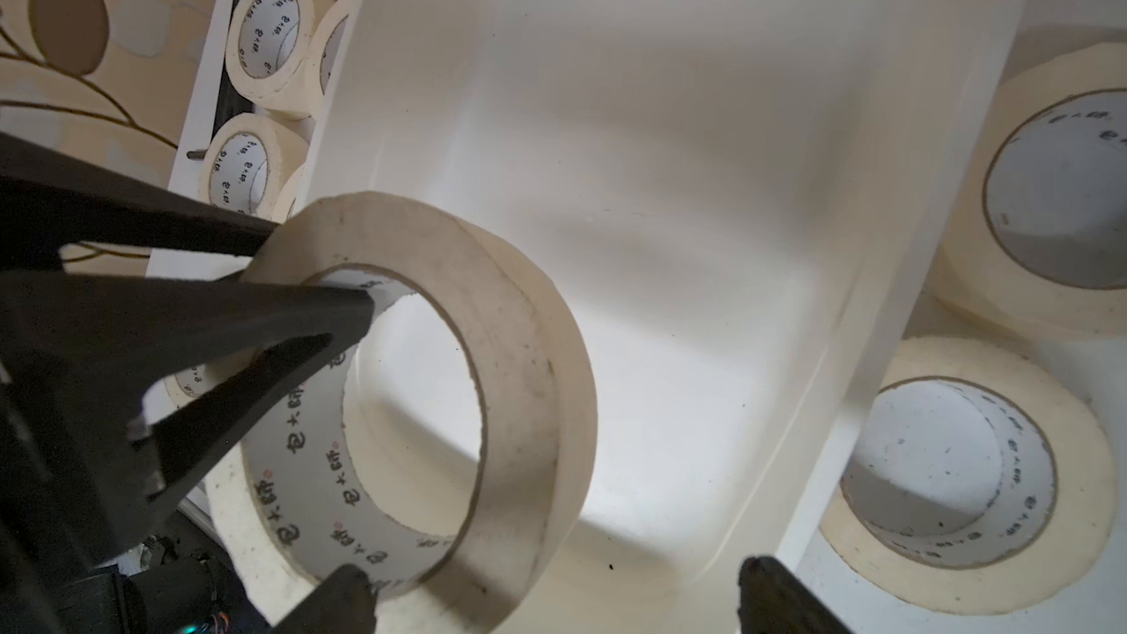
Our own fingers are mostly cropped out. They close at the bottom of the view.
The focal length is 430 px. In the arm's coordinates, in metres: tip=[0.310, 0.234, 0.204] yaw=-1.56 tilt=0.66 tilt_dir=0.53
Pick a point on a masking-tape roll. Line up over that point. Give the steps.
Masking-tape roll: pixel (984, 565)
Going straight down, the gripper lands at: (662, 463)
Gap right in the image ≈ 0.142 m
Gap up in the image ≈ -0.029 m
Image right, in the arm's axes = (cos(yaw), sin(yaw)) = (cos(-1.56), sin(-1.56)) = (0.011, -1.000)
Image up, in the arm's axes = (-sin(yaw), cos(yaw)) = (1.000, 0.011)
Move = gap right × image right + gap up × image up = 0.142 × (0.011, -1.000) + (-0.029) × (1.000, 0.011) = (-0.027, -0.142) m
New position = tip + move = (0.310, 0.234) + (-0.027, -0.142) = (0.283, 0.092) m
Length of the move = √((-0.027)² + (-0.142)²) = 0.145 m
Lined up before moving (within 0.02 m)? 0.145 ≥ 0.02, so no
